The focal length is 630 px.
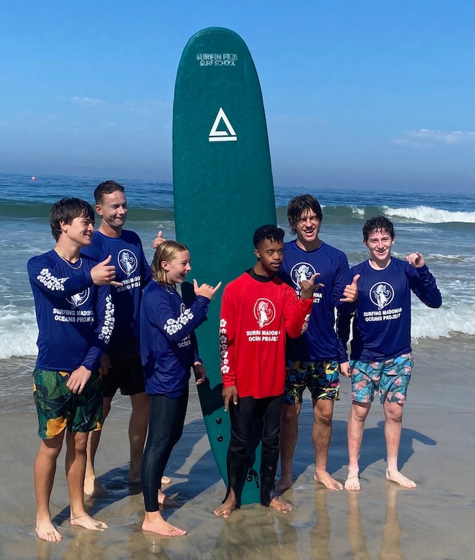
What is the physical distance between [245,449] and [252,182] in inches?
57.0

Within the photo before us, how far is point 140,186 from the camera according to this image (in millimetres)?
26953

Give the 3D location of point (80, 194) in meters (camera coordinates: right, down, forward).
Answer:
(-5.38, -2.91, 21.58)

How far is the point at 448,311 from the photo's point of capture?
7676 mm

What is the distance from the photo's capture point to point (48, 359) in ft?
8.84

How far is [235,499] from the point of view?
315cm

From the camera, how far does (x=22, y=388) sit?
16.8 feet

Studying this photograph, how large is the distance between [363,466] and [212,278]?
1.48 meters

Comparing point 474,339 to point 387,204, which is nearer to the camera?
point 474,339

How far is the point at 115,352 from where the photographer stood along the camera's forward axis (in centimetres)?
321

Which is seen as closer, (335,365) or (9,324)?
(335,365)

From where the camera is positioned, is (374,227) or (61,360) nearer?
(61,360)

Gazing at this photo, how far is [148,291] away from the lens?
2.85 m

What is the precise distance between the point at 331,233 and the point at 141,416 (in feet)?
43.5

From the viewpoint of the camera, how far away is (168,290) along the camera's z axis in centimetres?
286

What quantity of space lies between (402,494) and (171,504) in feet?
4.05

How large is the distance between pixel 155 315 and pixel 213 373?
79 cm

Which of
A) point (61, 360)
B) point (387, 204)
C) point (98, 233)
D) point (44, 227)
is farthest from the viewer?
point (387, 204)

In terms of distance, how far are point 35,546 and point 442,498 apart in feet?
6.78

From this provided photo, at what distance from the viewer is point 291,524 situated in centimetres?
301

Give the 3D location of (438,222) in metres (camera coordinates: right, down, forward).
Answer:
(7.06, -2.00, 22.12)

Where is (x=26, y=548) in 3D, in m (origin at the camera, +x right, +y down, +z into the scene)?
(-0.92, 1.17, 2.74)

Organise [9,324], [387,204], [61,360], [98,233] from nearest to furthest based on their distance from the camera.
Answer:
[61,360]
[98,233]
[9,324]
[387,204]
